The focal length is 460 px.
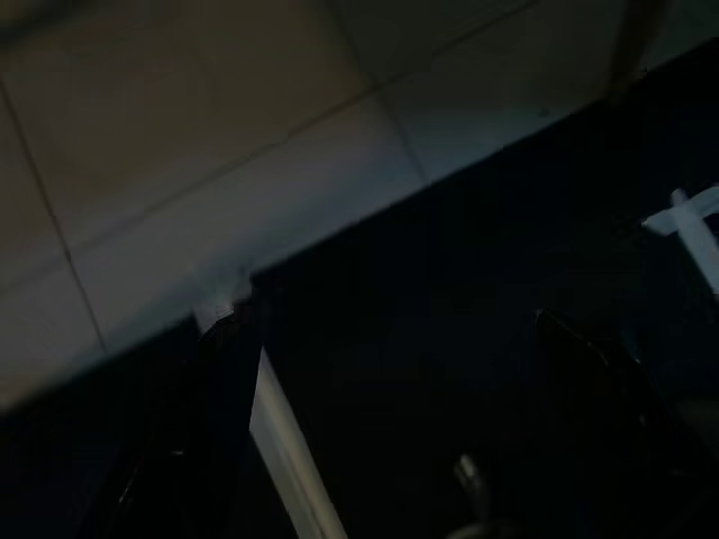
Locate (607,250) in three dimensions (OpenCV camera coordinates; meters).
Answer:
(0.301, -0.021, 0.565)

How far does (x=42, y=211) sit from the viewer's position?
0.71m

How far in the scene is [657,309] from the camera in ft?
1.81

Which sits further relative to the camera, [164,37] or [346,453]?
[164,37]

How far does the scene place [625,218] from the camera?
0.57 metres

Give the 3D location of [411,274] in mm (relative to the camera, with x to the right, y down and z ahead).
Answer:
(63, 8, 599)

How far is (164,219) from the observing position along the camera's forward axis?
675 mm

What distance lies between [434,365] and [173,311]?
1.191ft

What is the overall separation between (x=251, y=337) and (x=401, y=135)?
579 mm

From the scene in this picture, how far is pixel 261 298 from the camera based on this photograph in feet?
2.04

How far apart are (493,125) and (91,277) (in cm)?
61.2

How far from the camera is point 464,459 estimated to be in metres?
0.56

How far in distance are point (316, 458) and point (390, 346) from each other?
0.559 feet

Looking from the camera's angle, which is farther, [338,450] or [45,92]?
[45,92]

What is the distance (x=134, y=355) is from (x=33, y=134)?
422 millimetres

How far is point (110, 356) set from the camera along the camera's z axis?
63.8 centimetres

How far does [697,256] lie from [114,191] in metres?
0.81

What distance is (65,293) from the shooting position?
0.67m

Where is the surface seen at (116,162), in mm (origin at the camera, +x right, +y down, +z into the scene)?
(-388, -166, 717)

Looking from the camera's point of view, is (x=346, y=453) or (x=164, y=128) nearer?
(x=346, y=453)

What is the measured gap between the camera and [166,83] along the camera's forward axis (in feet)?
2.40
